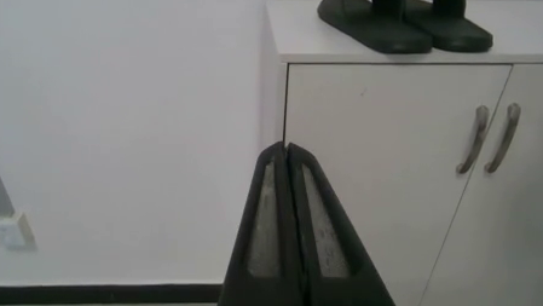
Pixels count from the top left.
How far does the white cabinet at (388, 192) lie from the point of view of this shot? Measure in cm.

Somewhere near 43.2 centimeters.

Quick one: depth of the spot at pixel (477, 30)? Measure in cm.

The depth is 37.9 centimeters.

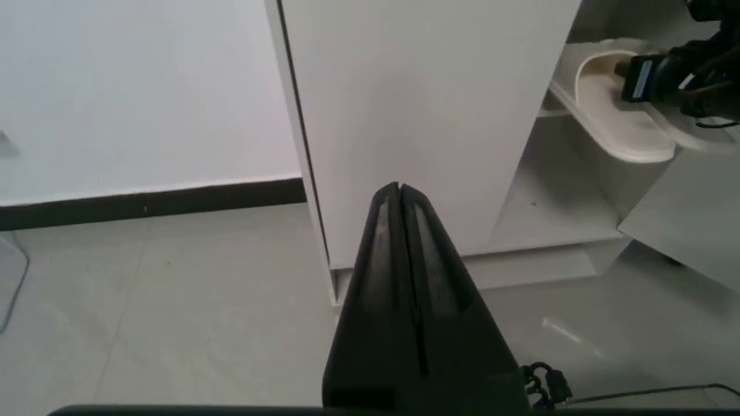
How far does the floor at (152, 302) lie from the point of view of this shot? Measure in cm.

Somewhere near 57.1 centimeters.

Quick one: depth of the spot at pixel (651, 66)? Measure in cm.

The depth is 29.4 centimeters.

